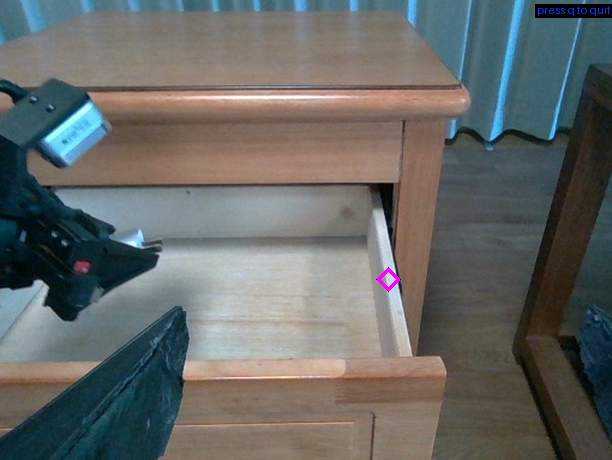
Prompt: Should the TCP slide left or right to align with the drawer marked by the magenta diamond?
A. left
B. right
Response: B.

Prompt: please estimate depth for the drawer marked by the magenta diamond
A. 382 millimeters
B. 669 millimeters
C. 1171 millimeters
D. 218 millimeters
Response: A.

